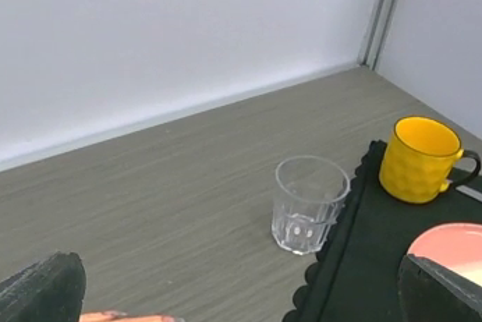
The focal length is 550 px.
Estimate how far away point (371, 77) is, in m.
1.00
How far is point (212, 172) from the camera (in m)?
0.73
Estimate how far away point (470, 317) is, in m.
0.10
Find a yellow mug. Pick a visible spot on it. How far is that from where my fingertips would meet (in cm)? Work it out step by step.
Where the fingertips would meet: at (241, 268), depth ≈ 14.9 cm
Yellow mug: at (424, 149), depth ≈ 72.3 cm
Forward = object depth - fingertip depth = 72.3 - 14.9 = 57.4 cm
Right of the fingertips ≈ 22.9 cm
Down from the fingertips ≈ -8.6 cm
Total distance = sqrt(forward^2 + right^2 + down^2) = sqrt(57.4^2 + 22.9^2 + (-8.6)^2) = 62.4 cm
